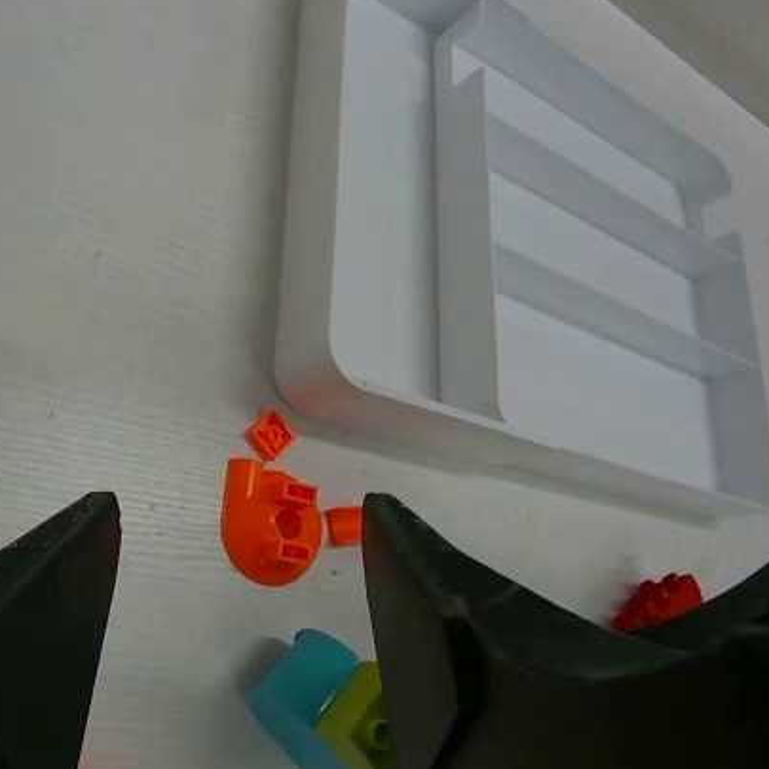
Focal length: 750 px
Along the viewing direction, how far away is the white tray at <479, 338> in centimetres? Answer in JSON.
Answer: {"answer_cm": 35.3}
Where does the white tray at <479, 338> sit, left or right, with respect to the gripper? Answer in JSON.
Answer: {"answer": "right"}
